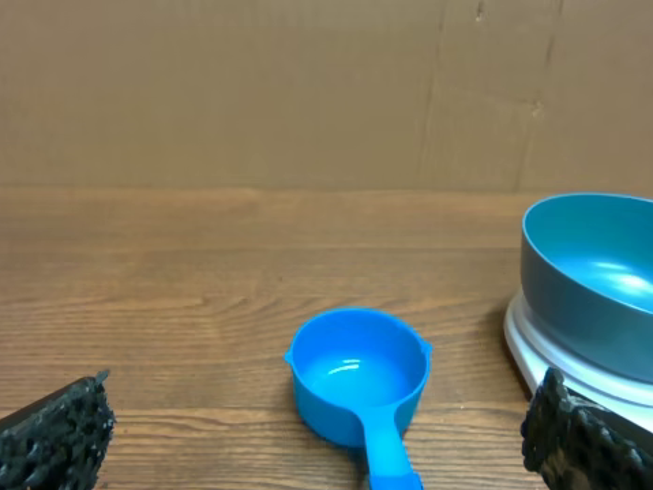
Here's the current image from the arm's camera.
whats the distance gripper tips -> the teal bowl at [642, 270]

Around 368 mm, I'd say.

Approach-axis distance from fingertips to the small blue scoop at [357, 355], please.

Something like 179 mm.

For alignment with the small blue scoop at [357, 355], what lateral step should the arm take?

22 mm to the right, roughly.

